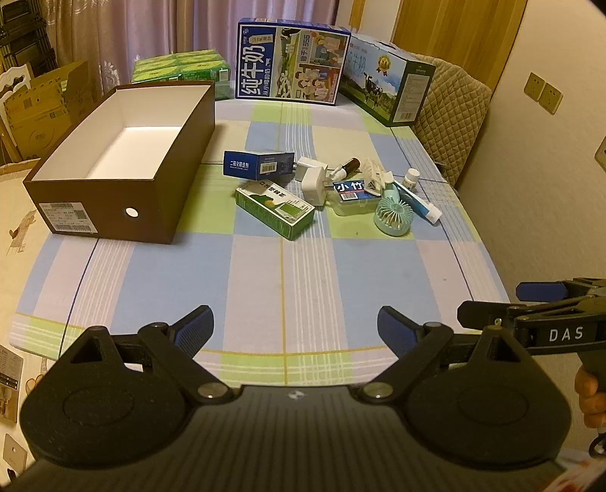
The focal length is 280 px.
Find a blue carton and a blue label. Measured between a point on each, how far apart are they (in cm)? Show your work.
Blue carton: pixel (258, 164), depth ≈ 38.9 cm
Blue label: pixel (350, 197), depth ≈ 44.7 cm
Gap in the image plane ≈ 14.8 cm
Depth gap = 44.7 − 38.9 = 5.8 cm
Distance = √(gap in the image plane² + depth gap²) = √(14.8² + 5.8²) = 15.9 cm
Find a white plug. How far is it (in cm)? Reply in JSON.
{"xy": [313, 180], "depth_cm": 43.1}
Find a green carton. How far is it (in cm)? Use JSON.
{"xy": [275, 208], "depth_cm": 40.7}
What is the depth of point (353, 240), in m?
0.428
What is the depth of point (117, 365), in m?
0.061
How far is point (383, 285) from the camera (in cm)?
37.9
